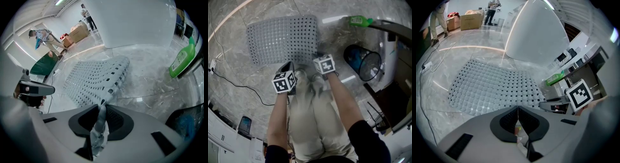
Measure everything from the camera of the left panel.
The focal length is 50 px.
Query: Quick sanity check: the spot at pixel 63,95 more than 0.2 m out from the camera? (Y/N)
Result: Y.
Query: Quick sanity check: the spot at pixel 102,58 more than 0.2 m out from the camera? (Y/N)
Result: Y.
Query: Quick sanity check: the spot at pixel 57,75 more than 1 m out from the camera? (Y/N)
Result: N.
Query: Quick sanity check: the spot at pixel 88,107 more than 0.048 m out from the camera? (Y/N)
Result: Y.
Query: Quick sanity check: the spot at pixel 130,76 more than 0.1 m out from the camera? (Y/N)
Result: Y.
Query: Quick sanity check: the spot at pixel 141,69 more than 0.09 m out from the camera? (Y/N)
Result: Y.
